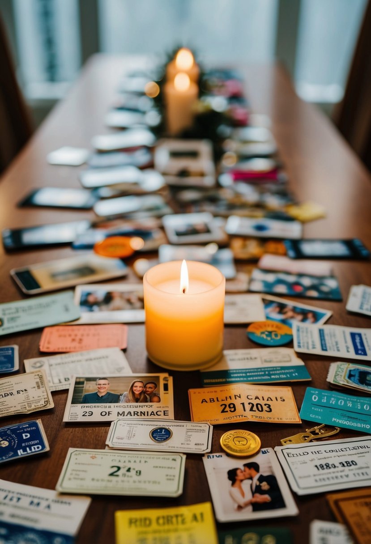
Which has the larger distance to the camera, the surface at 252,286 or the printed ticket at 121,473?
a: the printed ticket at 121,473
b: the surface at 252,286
b
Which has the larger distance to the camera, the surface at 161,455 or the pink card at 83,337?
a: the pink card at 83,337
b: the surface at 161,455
a
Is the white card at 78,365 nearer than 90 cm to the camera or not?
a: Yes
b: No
a
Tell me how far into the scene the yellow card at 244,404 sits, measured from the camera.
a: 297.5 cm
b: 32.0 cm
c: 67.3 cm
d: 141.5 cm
c
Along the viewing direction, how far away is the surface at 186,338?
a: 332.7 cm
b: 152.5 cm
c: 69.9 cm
c
